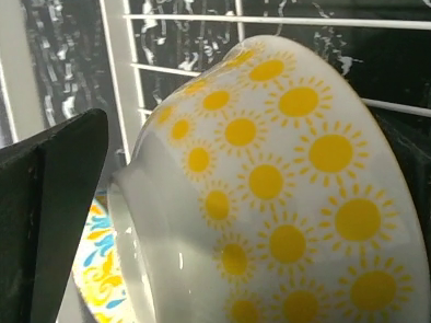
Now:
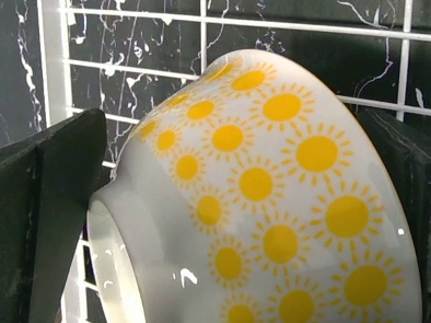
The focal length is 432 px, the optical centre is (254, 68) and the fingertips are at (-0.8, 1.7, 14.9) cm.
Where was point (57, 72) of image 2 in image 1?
[127, 76]
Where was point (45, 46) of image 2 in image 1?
[113, 52]
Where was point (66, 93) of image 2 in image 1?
[137, 96]
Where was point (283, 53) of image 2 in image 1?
[343, 46]
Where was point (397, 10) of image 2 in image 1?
out of view
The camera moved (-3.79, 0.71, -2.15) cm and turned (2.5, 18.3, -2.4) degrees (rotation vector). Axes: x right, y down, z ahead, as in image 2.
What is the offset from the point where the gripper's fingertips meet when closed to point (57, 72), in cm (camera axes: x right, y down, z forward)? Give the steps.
Match in image 1: (127, 76)
Lens distortion: small
Corrected for the turn = (127, 76) rotated by (-2.5, -18.3, 2.4) degrees = (-46, 88)
Shift in x = -46 - 57 = -103 px
Pixels from centre = -46 - 254 = -300 px
Depth = (focal length · move right - pixels from centre · move ahead) / shift = (432 · (-3.79) - (-300) · (-2.15)) / (-103) = (-1637.28 - 645) / (-103) = -2282.28 / (-103) = 22.2 cm
Right of the camera = (x - centre x) · depth / focal length = (57 - 254) · 22.2 / 432 = -10.1 cm
Down from the camera = (y - centre y) · depth / focal length = (72 - 68) · 22.2 / 432 = 0.2 cm
From the fingertips = (right, down, depth) - fingertips = (-10.1, 0.2, 22.2) - (-0.8, 1.7, 14.9) = (-9.3, -1.5, 7.3) cm
Between the fingers? no
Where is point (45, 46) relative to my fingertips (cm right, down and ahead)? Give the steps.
Match in image 1: (113, 52)
Lens distortion: small
Corrected for the turn = (113, 52) rotated by (-2.5, -18.3, 2.4) degrees = (-63, 60)
Shift in x = -63 - 45 = -108 px
Pixels from centre = -63 - 254 = -317 px
Depth = (focal length · move right - pixels from centre · move ahead) / shift = (432 · (-3.79) - (-317) · (-2.15)) / (-108) = (-1637.28 - 681.55) / (-108) = -2318.83 / (-108) = 21.5 cm
Right of the camera = (x - centre x) · depth / focal length = (45 - 254) · 21.5 / 432 = -10.4 cm
Down from the camera = (y - centre y) · depth / focal length = (46 - 68) · 21.5 / 432 = -1.1 cm
From the fingertips = (right, down, depth) - fingertips = (-10.4, -1.1, 21.5) - (-0.8, 1.7, 14.9) = (-9.6, -2.8, 6.6) cm
Between the fingers? no
